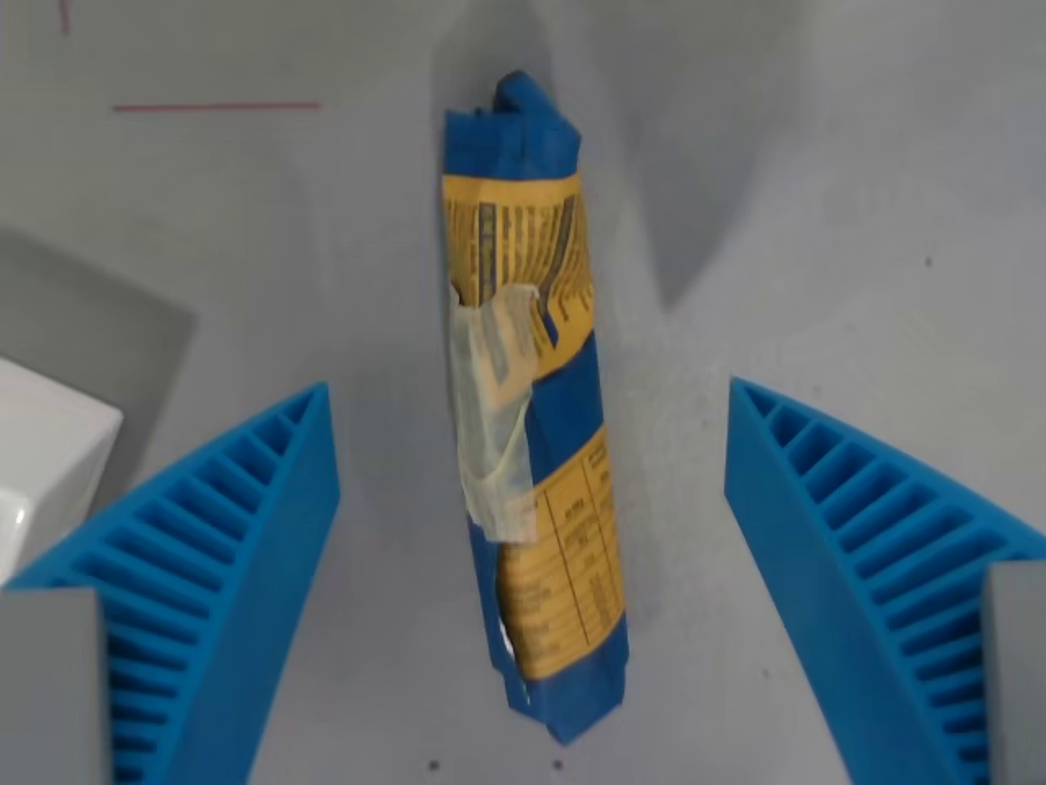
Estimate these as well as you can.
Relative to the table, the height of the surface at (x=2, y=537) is 4.7 cm.
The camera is 22.6 cm above the table.
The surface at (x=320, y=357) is 0.0 cm above the table.
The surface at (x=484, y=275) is 3.4 cm above the table.
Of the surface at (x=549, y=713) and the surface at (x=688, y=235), the surface at (x=688, y=235) is lower.
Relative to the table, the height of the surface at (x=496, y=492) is 3.6 cm.
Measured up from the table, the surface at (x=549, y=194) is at 3.4 cm.
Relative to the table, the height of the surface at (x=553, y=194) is 3.4 cm.
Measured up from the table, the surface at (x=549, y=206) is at 3.4 cm.
